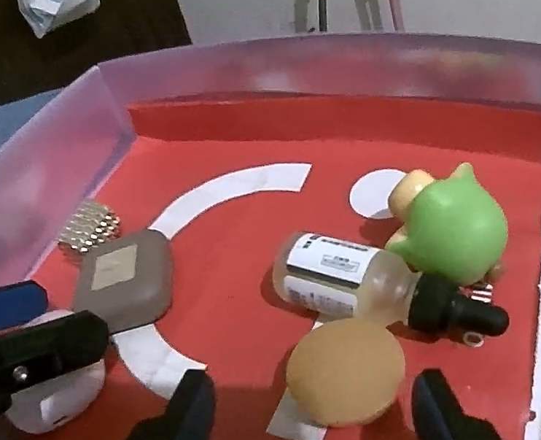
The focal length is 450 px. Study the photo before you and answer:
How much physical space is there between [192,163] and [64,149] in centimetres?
8.4

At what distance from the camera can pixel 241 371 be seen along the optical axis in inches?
6.42

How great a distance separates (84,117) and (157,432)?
237 mm

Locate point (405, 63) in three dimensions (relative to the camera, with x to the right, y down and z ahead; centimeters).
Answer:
(6.2, -7.6, 19.8)

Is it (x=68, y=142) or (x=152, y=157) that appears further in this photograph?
(x=152, y=157)

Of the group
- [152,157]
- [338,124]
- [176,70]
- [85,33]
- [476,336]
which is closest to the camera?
[476,336]

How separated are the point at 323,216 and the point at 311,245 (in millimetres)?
50

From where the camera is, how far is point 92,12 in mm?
1083

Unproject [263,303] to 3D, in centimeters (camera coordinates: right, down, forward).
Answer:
(-0.3, 3.5, 18.4)

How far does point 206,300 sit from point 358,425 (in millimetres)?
88

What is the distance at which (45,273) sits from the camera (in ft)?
0.779

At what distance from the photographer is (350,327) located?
0.142m

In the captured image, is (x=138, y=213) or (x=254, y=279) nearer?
(x=254, y=279)

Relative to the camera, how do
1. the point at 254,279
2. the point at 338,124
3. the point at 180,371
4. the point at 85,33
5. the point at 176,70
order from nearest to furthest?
1. the point at 180,371
2. the point at 254,279
3. the point at 338,124
4. the point at 176,70
5. the point at 85,33

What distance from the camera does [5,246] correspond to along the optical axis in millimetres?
226

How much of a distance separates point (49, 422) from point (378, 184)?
0.182m

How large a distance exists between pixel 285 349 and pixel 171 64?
180mm

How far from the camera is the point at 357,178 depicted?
8.73 inches

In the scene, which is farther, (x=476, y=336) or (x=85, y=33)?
(x=85, y=33)

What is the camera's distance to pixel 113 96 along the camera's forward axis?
28.4 centimetres

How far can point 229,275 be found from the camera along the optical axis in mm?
200

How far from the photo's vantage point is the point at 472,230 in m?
0.143

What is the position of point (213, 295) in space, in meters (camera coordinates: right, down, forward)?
(-0.025, 0.033, 0.194)
